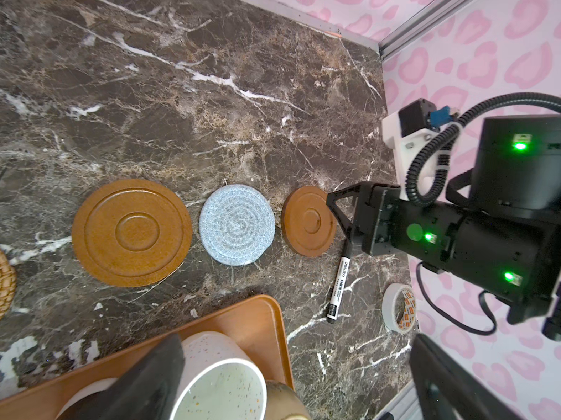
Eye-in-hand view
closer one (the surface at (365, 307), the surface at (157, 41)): The surface at (157, 41)
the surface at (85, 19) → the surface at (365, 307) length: 22 inches
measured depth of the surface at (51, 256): 10 inches
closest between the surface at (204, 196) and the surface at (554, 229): The surface at (554, 229)
